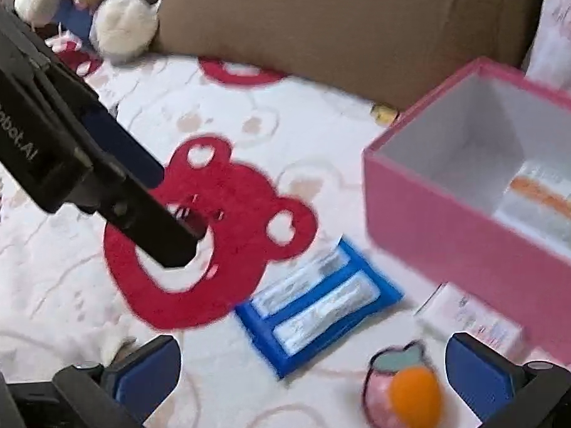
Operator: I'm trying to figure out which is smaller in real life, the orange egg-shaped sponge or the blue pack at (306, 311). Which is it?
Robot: The orange egg-shaped sponge.
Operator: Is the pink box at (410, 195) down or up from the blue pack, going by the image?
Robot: Up.
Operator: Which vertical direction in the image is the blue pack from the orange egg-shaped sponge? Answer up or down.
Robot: Up.
